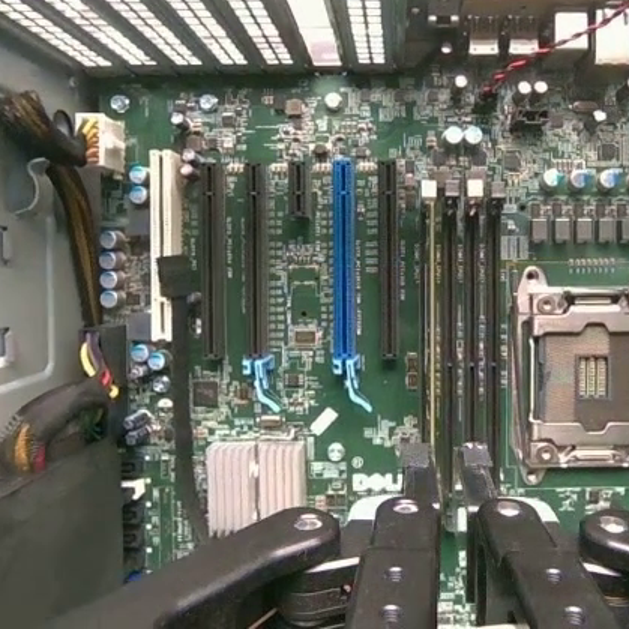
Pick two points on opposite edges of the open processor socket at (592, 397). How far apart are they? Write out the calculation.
Physical size ≈ 8.3 cm
Opposite edges: (591, 289), (593, 468)
Apparent size = √((593 − 591)² + (468 − 289)²) = 179 px
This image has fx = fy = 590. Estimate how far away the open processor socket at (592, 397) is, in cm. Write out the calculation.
Distance = focal length × physical size ÷ apparent size = 590 × 8.3 ÷ 179 = 27.4 cm
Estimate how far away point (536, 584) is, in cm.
8.2
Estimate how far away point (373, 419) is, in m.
0.28
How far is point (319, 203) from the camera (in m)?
0.28
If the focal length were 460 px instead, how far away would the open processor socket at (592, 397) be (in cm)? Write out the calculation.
Distance = focal length × physical size ÷ apparent size = 460 × 8.3 ÷ 179 = 21.3 cm
